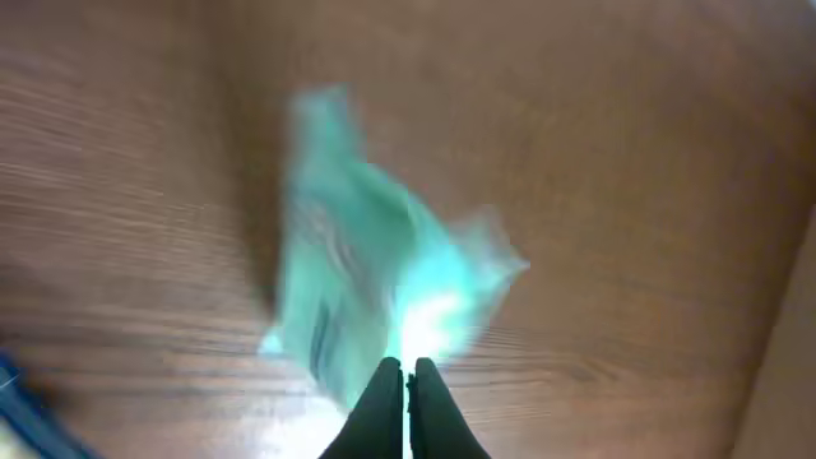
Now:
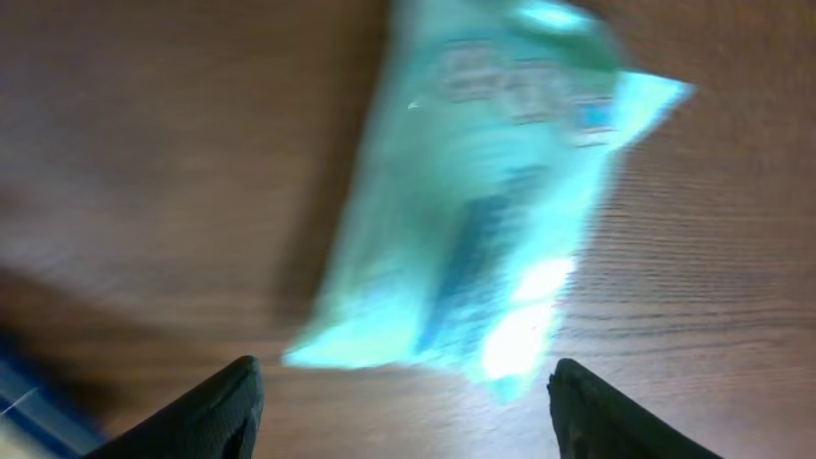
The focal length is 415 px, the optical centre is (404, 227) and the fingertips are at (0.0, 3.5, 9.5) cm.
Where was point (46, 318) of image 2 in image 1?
[39, 318]
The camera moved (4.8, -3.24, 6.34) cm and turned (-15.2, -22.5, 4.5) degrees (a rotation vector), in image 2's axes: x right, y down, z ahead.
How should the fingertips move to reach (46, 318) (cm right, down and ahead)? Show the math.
Same point in image 1: (39, 318)
Lens distortion: small
Corrected for the turn = (39, 318) rotated by (15.2, 22.5, -4.5) degrees = (270, 215)
Parallax in x = 270 - 46 = 224 px
Pixels from centre = 270 - 404 = -134 px
Depth = (focal length * move right - pixels from centre * move ahead) / parallax = (415 * 4.8 - (-134) * 6.34) / 224 = (1992 - (-849.56)) / 224 = 2841.56 / 224 = 12.7 cm
Right of the camera = (x - centre x) * depth / focal length = (46 - 404) * 12.7 / 415 = -11.0 cm
Down from the camera = (y - centre y) * depth / focal length = (318 - 227) * 12.7 / 415 = 2.8 cm
From the fingertips = (right, down, depth) - fingertips = (-11.0, 2.8, 12.7) - (0.0, 3.5, 9.5) = (-11.0, -0.7, 3.2) cm
Between the fingers? no
